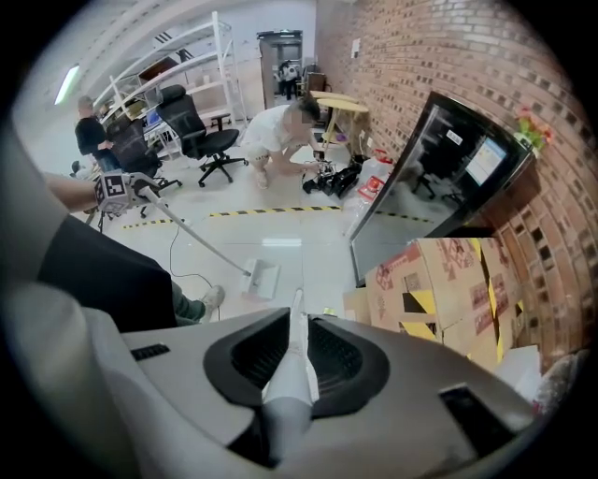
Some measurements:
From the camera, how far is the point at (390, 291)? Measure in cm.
32.3 cm.
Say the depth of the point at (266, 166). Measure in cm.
154.0 cm.
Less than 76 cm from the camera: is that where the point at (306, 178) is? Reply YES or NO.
NO.
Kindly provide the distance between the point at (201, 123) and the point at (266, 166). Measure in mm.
904 mm.
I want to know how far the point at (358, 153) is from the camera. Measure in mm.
1523 mm.
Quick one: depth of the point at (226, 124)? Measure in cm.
238.1 cm.
